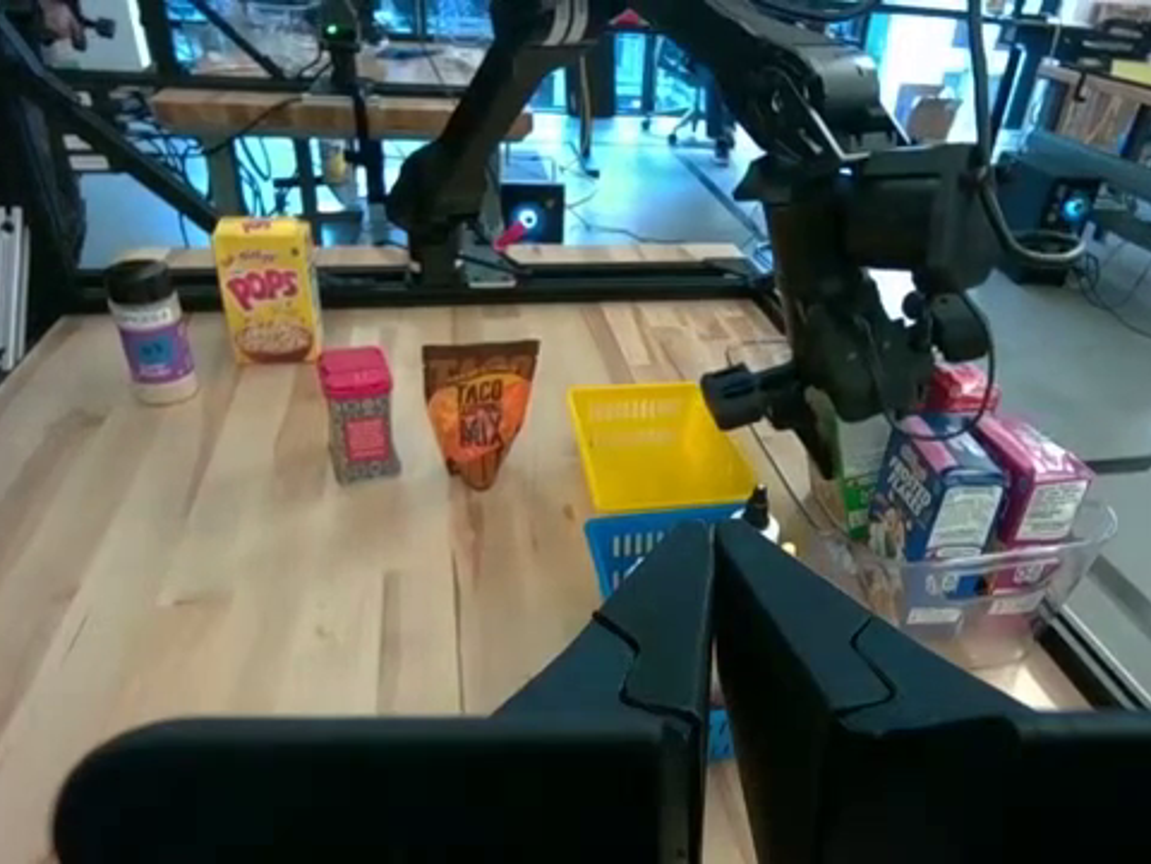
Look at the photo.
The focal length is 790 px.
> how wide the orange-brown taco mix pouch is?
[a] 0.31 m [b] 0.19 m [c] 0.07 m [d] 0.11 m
[c] 0.07 m
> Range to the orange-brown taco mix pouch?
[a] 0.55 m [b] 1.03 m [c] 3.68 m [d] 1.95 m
[a] 0.55 m
